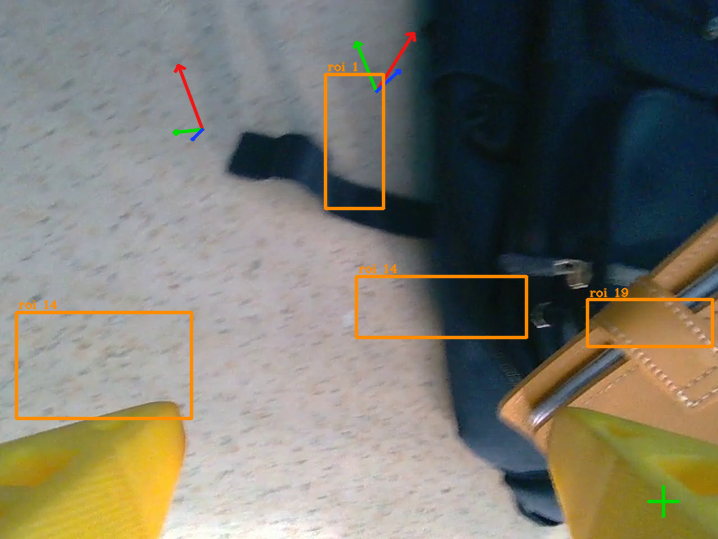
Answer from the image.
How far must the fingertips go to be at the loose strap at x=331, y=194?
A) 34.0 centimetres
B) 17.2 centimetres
B)

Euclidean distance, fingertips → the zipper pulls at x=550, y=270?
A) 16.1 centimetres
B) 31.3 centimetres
A)

